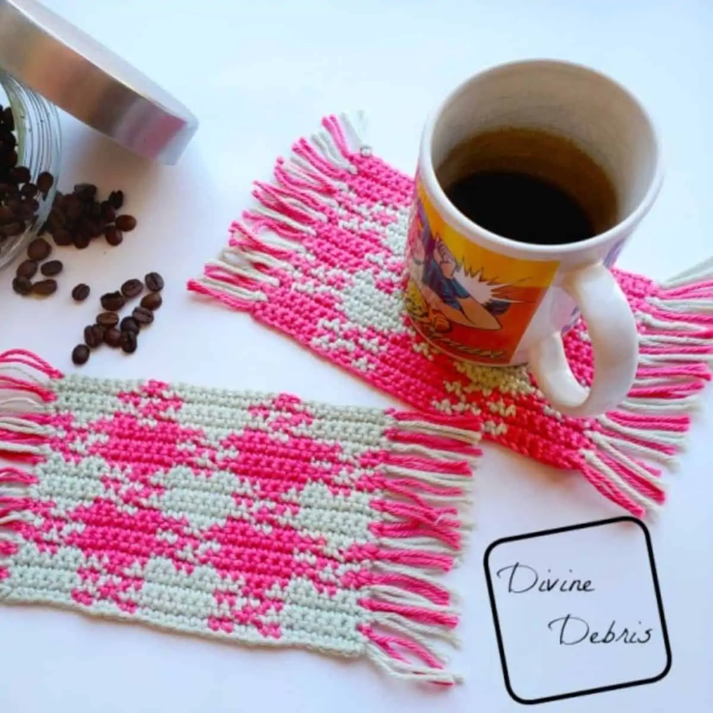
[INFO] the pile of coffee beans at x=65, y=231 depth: 55.5 cm.
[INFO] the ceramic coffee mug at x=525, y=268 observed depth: 45.0 cm.
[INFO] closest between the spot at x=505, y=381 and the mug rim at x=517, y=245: The mug rim at x=517, y=245.
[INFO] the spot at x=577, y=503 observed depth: 52.0 cm.
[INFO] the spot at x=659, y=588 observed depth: 50.7 cm.
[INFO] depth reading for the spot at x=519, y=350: 51.0 cm.
